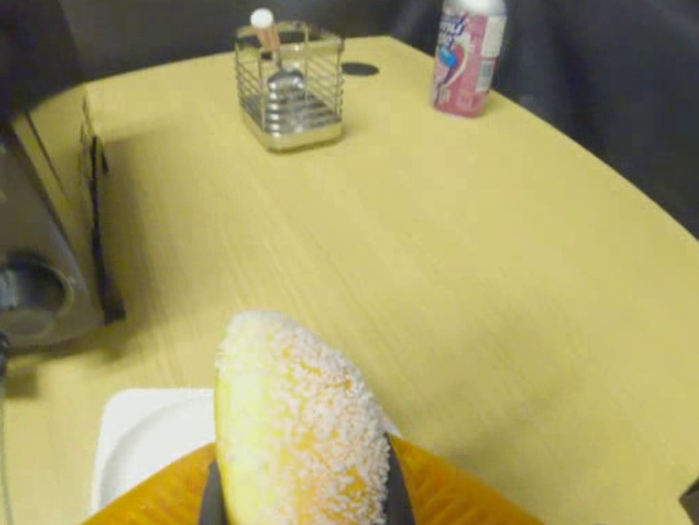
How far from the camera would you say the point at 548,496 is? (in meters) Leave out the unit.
0.181
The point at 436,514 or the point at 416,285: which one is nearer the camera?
point at 436,514
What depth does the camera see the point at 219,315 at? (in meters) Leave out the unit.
0.239
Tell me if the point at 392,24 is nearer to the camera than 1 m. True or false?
True.
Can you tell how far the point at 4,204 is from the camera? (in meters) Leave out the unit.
0.128
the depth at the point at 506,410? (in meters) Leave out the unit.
0.216
